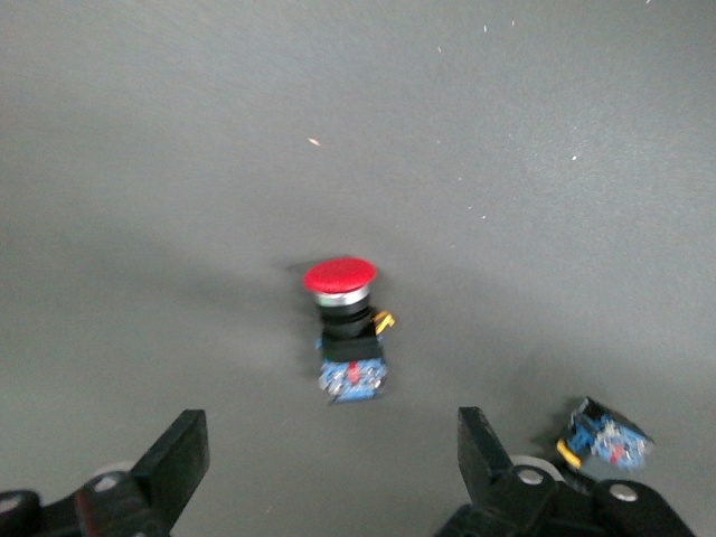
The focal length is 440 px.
The move that takes the tool tip to the red-capped button seen at (x=342, y=324), in its own frame, is zero centimetres to the right, three centimetres up and seven centimetres forward.
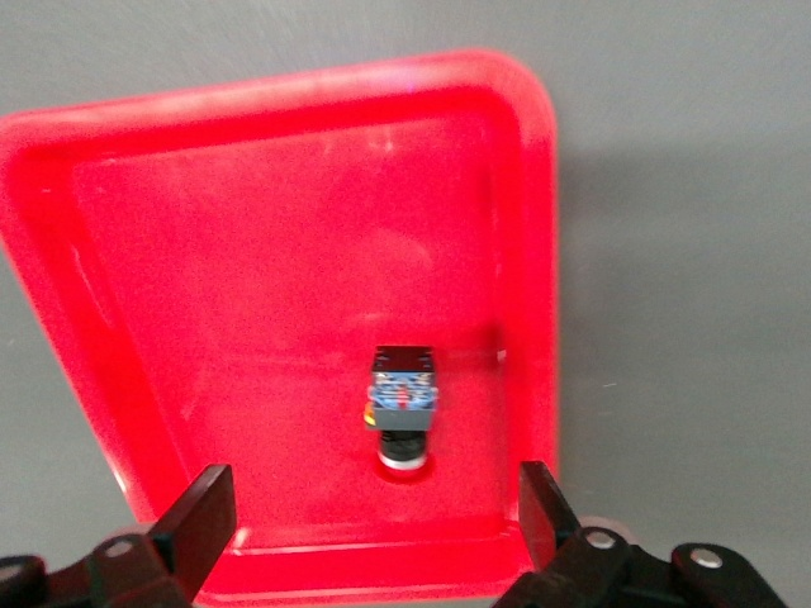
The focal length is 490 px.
The move that takes the tool tip to the red-capped button seen at (x=403, y=403), in its own frame, is one centimetre to the right, zero centimetres up and eleven centimetres forward.
